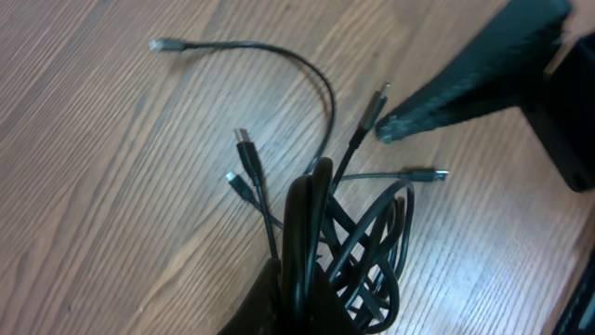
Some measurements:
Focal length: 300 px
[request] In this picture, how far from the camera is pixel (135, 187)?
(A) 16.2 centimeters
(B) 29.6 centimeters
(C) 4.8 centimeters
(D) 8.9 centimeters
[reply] (B)
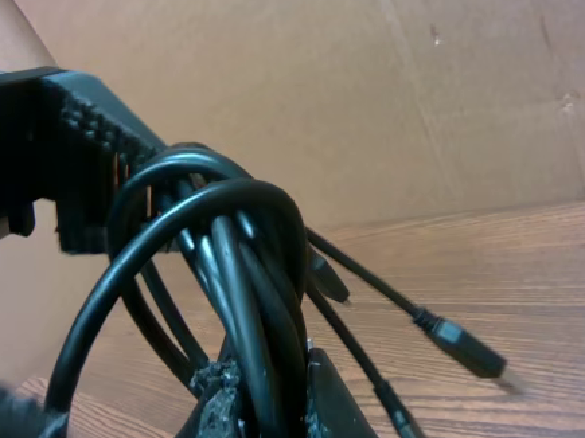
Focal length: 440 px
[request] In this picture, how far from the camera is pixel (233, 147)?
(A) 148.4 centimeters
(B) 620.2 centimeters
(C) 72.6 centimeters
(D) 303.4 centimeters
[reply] (C)
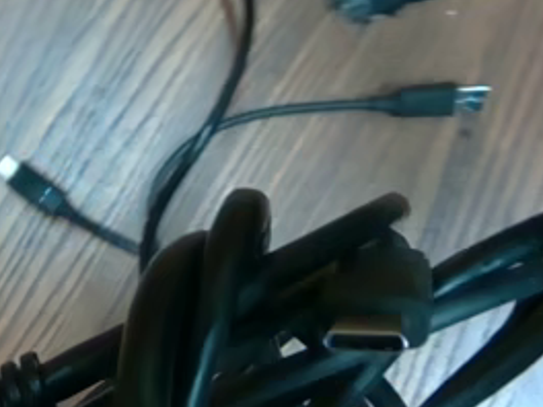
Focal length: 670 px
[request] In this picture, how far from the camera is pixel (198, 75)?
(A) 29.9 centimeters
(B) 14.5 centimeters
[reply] (A)
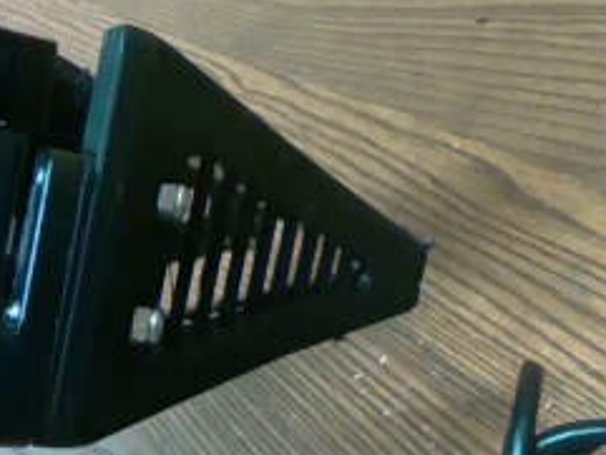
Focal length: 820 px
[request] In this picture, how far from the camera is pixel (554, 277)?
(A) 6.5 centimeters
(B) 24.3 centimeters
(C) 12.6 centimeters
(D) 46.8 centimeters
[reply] (B)
